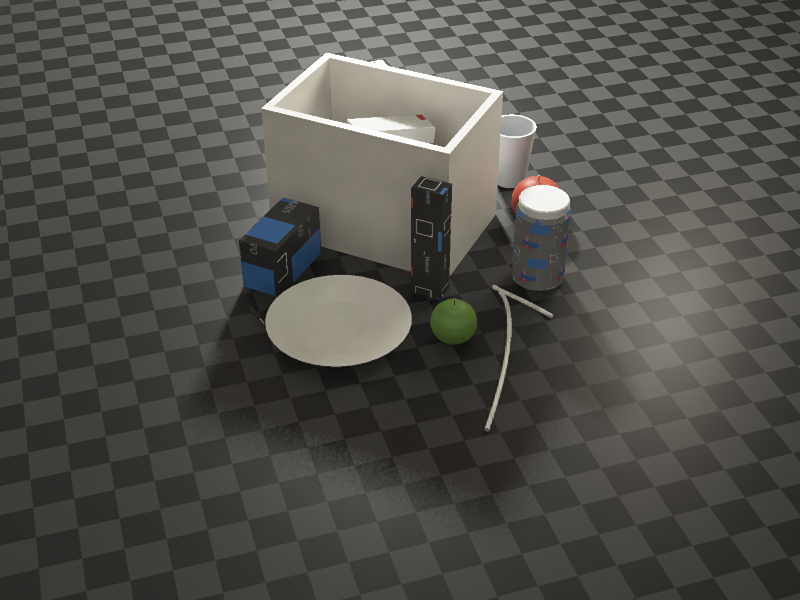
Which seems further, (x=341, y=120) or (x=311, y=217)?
(x=341, y=120)

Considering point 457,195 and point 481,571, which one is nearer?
point 481,571

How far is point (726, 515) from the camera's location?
140.3 centimetres

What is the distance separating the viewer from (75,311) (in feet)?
5.616

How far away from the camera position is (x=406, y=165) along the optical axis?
1677 mm

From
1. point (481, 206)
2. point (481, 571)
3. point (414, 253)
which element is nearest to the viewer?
point (481, 571)

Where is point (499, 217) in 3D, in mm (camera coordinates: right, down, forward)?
(160, -132, 1902)

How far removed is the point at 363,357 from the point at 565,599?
456mm

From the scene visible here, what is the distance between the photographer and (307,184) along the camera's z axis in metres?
1.779

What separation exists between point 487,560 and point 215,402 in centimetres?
43.2

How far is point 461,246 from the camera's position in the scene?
5.877ft

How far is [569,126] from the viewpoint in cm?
213.4

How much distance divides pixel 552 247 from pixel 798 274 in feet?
1.285

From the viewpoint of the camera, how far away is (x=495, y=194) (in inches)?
73.99

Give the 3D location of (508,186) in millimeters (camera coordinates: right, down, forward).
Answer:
(180, -188, 1969)

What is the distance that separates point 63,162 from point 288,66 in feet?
1.668

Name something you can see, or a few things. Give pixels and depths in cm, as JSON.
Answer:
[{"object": "box", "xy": [280, 246], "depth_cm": 169.4}, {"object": "plate", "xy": [338, 320], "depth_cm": 168.8}]

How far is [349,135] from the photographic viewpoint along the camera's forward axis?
5.550 ft
